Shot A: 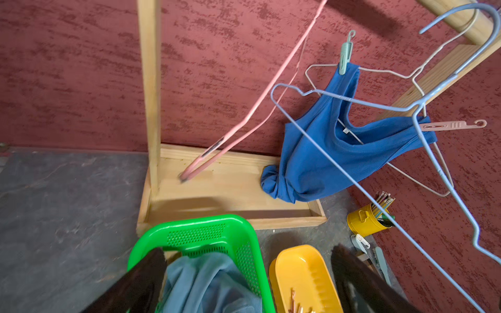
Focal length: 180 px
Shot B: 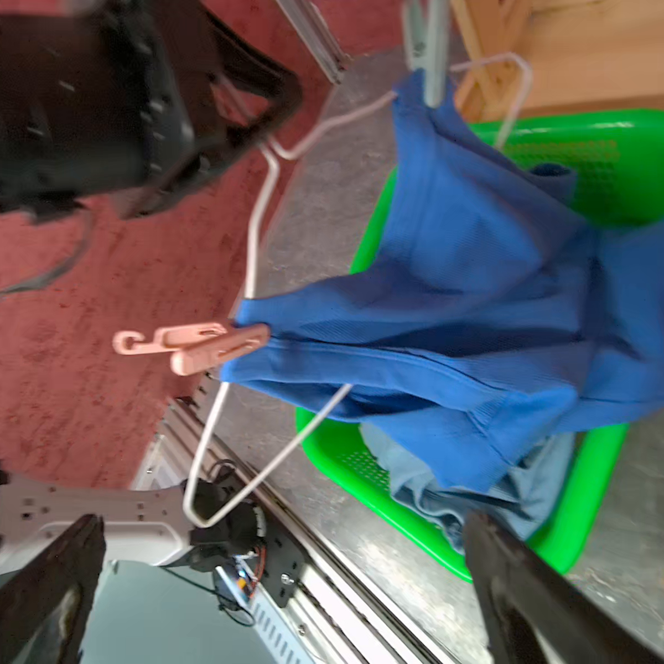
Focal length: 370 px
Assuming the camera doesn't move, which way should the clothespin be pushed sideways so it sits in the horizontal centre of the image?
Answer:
Right.
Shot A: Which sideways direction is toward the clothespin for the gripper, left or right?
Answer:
Right.
